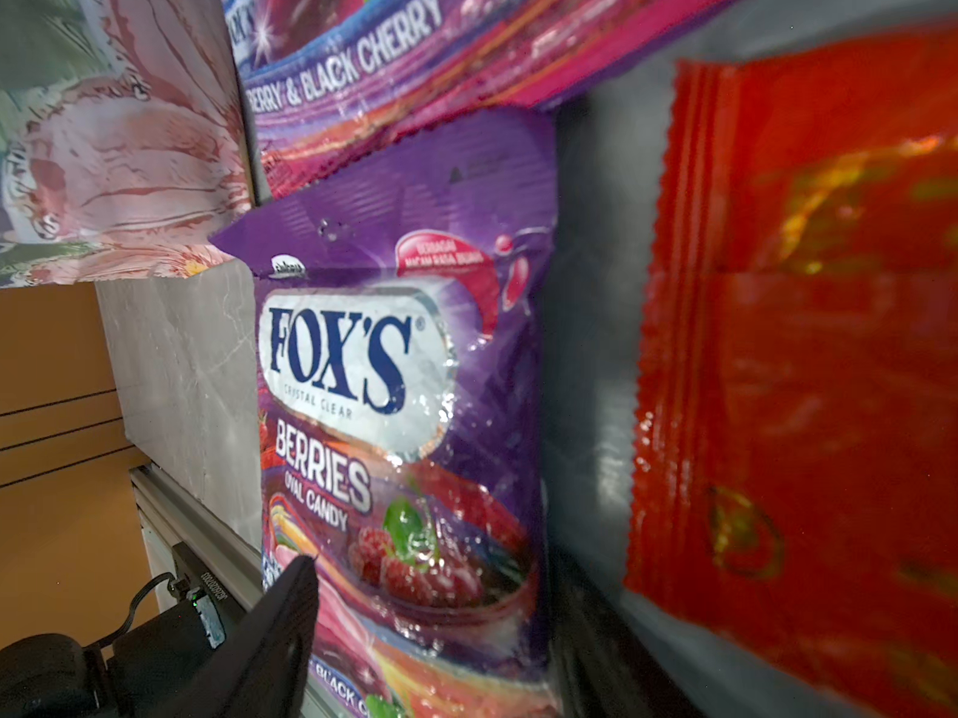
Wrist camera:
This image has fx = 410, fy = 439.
Which way is the red packet at (839, 368) from the hand, and how far along each of the hand's axes? Answer in centimetres. Roughly is fine. Don't use digits. -> Right: five centimetres / up: six centimetres / back: two centimetres.
